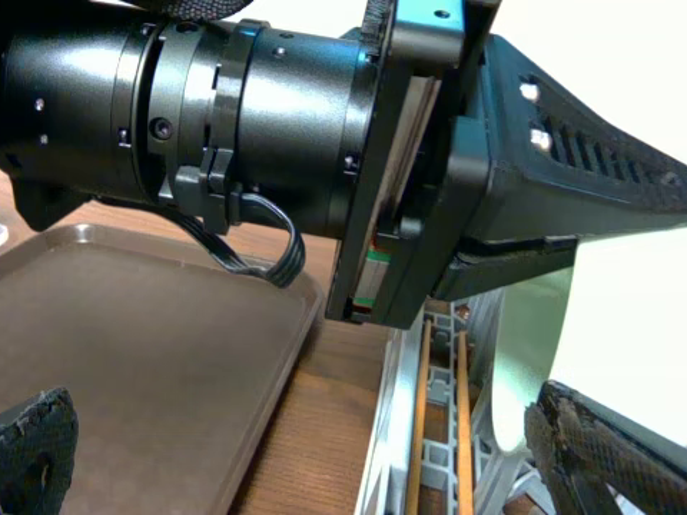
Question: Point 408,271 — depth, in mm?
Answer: 123

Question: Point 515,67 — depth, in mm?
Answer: 126

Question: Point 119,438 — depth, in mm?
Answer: 270

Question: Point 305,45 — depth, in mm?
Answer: 115

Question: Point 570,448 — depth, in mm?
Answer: 87

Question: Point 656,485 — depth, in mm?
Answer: 68

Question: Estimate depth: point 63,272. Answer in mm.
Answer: 409

